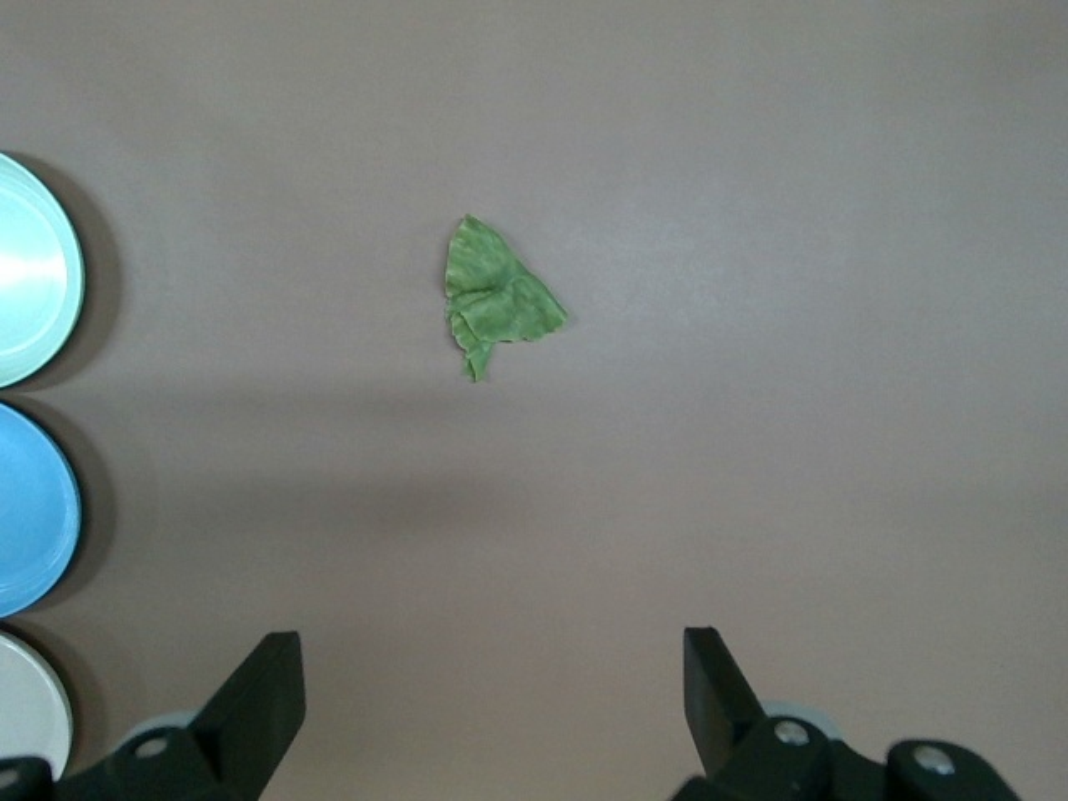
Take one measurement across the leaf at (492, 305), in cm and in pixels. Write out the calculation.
Real size ≈ 9.5 cm
Opposite edges: (451, 242), (516, 341)
Apparent size = √((516 - 451)² + (341 - 242)²) = 118 px
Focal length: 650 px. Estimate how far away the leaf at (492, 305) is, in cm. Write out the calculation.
Distance = focal length × real size / apparent size = 650 × 9.5 / 118 = 52.3 cm
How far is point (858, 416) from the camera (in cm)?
55.8
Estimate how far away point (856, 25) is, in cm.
51.9
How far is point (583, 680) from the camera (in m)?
0.585
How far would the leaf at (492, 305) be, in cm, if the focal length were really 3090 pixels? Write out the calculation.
Distance = focal length × real size / apparent size = 3090 × 9.5 / 118 = 248.8 cm
